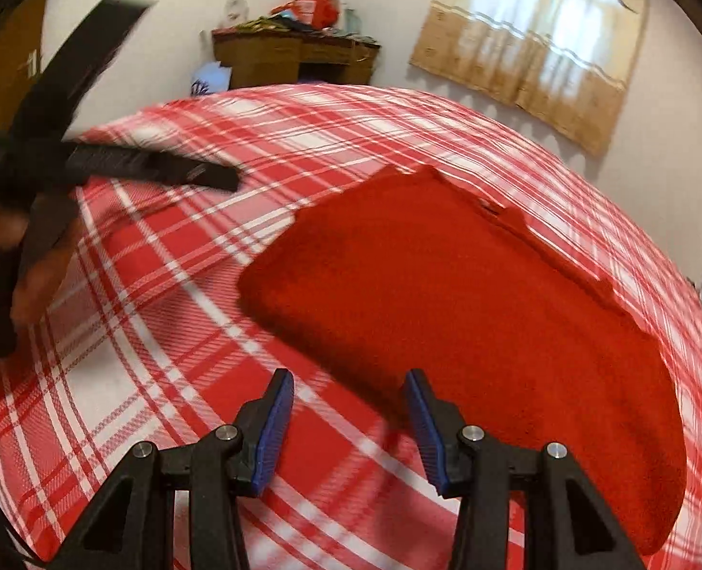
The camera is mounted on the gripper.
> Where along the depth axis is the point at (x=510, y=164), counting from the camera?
49.3 cm or so.
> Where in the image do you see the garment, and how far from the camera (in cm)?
(x=463, y=305), 16.0 cm
